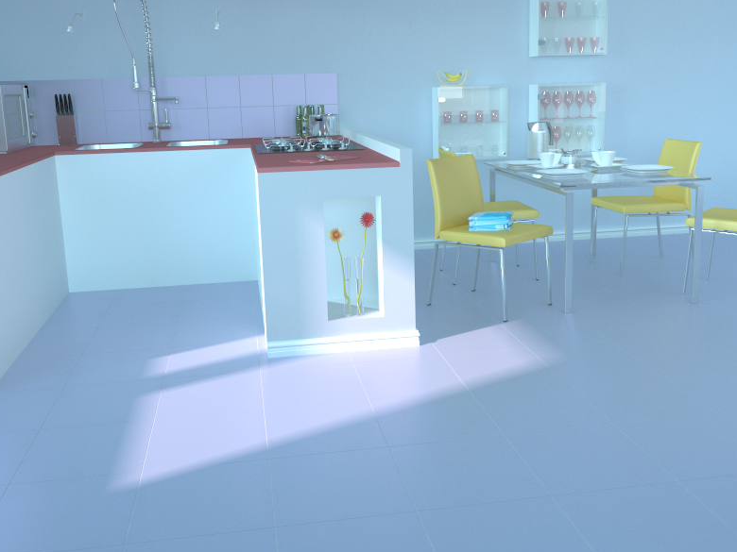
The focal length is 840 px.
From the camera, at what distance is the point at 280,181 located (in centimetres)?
320

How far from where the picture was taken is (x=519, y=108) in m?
5.29

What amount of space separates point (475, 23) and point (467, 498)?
3.68 m

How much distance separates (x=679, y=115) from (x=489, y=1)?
1.50 metres

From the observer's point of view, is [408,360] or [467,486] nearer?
[467,486]

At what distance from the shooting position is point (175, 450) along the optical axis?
98.9 inches

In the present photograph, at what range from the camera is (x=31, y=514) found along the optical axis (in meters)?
2.17

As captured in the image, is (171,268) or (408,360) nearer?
(408,360)

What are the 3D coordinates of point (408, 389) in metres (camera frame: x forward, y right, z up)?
(2.94, 0.14, -0.40)

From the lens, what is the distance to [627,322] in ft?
12.0

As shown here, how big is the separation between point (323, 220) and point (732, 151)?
3570 mm

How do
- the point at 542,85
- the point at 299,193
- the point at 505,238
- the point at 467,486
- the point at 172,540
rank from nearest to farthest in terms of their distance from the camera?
1. the point at 172,540
2. the point at 467,486
3. the point at 299,193
4. the point at 505,238
5. the point at 542,85

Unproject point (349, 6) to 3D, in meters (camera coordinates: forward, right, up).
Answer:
(4.99, -0.12, 1.62)

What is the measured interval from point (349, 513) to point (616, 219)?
397cm

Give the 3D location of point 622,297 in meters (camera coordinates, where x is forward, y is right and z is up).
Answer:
(4.05, 1.23, -0.11)

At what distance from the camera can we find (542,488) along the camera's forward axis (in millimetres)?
2203

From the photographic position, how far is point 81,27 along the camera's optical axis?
479cm

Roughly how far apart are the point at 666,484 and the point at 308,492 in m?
0.94

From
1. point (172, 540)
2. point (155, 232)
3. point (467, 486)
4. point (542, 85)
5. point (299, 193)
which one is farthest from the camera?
point (542, 85)

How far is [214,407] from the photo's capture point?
112 inches

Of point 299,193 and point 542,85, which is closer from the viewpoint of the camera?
point 299,193

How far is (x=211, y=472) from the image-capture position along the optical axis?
7.75 feet

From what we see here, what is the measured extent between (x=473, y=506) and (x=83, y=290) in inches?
120
